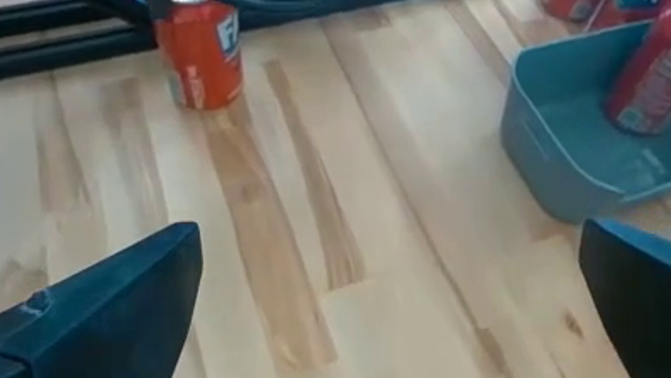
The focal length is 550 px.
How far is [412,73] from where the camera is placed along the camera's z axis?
0.531m

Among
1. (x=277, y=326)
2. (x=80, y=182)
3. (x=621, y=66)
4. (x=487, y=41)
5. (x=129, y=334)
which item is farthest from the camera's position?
(x=487, y=41)

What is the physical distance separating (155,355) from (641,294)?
7.9 centimetres

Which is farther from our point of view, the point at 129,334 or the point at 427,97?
the point at 427,97

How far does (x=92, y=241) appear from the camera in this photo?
419mm

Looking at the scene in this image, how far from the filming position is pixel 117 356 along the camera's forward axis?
0.078 metres

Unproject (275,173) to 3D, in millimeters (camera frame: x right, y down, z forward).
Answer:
(-50, -13, 461)

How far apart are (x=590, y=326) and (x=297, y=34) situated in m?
0.371

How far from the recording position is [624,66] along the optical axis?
1.610 ft

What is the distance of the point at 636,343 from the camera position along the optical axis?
9.1 cm

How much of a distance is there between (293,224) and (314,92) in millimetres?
138

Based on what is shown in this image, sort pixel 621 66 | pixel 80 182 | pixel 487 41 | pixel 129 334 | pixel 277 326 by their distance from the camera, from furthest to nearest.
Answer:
1. pixel 487 41
2. pixel 621 66
3. pixel 80 182
4. pixel 277 326
5. pixel 129 334

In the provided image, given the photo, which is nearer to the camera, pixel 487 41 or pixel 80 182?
pixel 80 182

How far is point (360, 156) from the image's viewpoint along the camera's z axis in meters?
0.475

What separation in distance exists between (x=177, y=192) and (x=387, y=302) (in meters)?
0.187

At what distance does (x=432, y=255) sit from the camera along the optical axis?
0.431 metres

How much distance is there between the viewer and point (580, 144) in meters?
0.495

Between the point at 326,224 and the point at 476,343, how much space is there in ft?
0.467

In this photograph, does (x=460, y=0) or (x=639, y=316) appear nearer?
(x=639, y=316)

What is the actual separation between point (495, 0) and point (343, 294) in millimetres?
383

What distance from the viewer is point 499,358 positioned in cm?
39.2

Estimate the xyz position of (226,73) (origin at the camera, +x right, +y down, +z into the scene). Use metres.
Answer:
(-0.090, -0.096, 0.455)

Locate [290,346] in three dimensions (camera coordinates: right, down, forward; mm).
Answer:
(-31, 108, 389)
